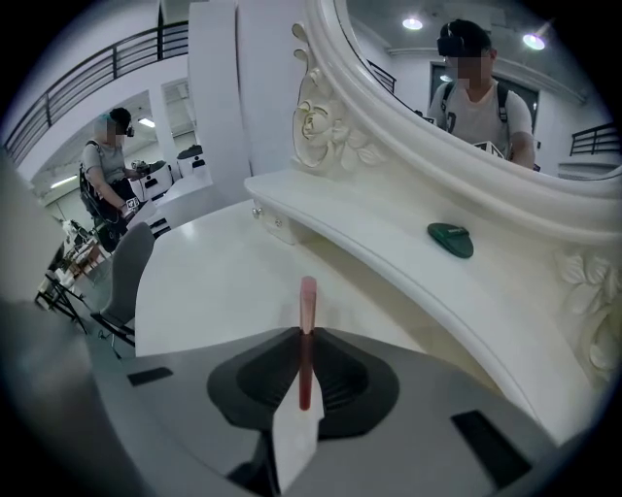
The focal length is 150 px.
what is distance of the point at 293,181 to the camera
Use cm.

26.1

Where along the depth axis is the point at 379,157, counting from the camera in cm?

16.1

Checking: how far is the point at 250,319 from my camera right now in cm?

16.4

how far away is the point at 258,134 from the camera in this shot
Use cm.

54.7

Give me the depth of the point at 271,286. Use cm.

20.0

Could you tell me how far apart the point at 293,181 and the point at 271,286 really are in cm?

19.8

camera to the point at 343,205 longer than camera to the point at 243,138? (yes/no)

No.

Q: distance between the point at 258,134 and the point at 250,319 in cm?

76.9

